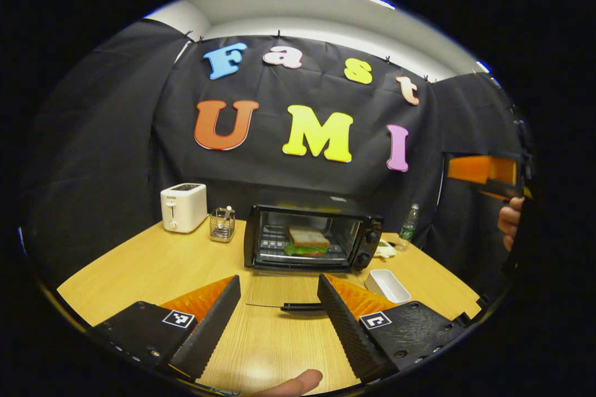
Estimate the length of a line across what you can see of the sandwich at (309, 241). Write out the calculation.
Real size: about 10.3 cm
Edge pixels: (290, 240), (329, 242)
Apparent size = sqrt((329 - 290)^2 + (242 - 240)^2) = 39 px
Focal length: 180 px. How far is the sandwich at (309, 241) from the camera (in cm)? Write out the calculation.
Distance from the camera = focal length * real size / apparent size = 180 * 10.3 / 39 = 47.5 cm
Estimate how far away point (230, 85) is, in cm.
70.4
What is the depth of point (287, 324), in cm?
25.3
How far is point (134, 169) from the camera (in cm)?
62.6
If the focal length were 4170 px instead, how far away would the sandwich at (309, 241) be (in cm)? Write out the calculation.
Distance from the camera = focal length * real size / apparent size = 4170 * 10.3 / 39 = 1101.3 cm
